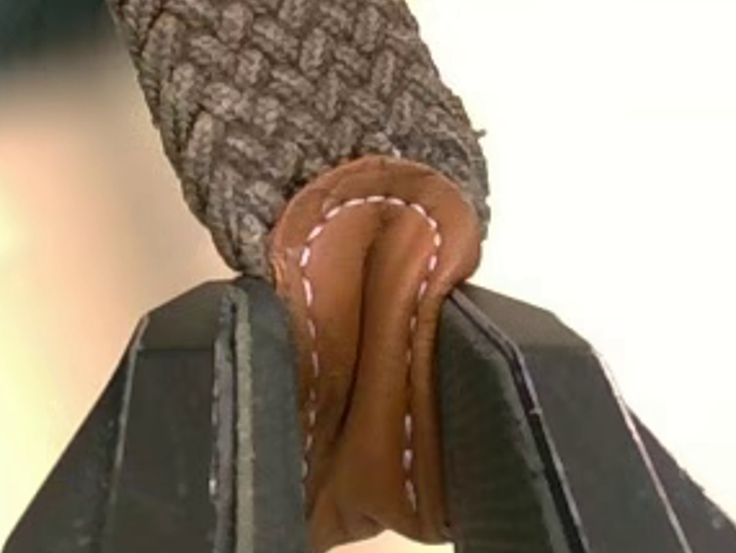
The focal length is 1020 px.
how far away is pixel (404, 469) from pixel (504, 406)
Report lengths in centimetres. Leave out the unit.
2
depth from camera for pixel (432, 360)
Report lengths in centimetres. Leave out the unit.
9
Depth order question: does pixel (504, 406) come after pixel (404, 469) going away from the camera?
nope
